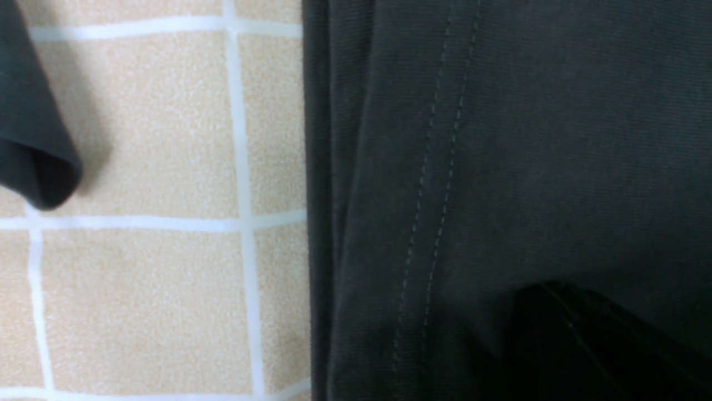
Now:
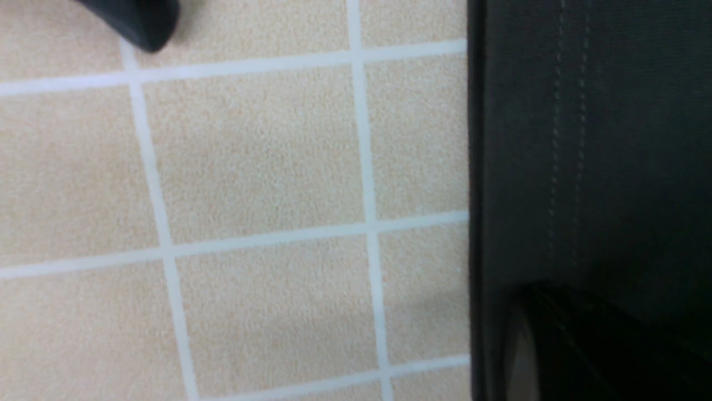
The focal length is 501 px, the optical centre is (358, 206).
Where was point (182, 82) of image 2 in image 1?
[82, 229]
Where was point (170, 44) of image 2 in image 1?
[73, 197]
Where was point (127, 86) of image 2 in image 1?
[27, 230]
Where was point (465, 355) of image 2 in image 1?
out of view
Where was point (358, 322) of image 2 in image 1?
out of view
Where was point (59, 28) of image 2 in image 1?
out of view
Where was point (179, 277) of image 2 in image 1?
out of view
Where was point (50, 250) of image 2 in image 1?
out of view
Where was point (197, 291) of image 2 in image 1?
out of view
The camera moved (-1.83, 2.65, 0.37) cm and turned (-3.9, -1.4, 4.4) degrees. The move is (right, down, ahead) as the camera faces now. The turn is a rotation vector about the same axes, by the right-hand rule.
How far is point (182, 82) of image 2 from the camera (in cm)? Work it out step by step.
Same point in image 1: (82, 229)
Lens distortion: small
Without the rotation = (82, 229) rotated by (3.9, 1.4, -4.4) degrees = (100, 215)
Parallax in y = 215 - 82 = 133 px
Pixels from centre = 215 - 206 = 9 px
Depth = (focal length * move down - pixels from centre * move ahead) / parallax = (501 * 2.65 - 9 * 0.37) / 133 = (1327.65 - 3.33) / 133 = 1324.32 / 133 = 10.0 cm
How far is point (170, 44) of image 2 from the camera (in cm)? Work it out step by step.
Same point in image 1: (73, 197)
Lens distortion: small
Without the rotation = (73, 197) rotated by (3.9, 1.4, -4.4) degrees = (87, 184)
Parallax in y = 184 - 44 = 140 px
Pixels from centre = 184 - 206 = -22 px
Depth = (focal length * move down - pixels from centre * move ahead) / parallax = (501 * 2.65 - (-22) * 0.37) / 140 = (1327.65 - (-8.14)) / 140 = 1335.79 / 140 = 9.5 cm
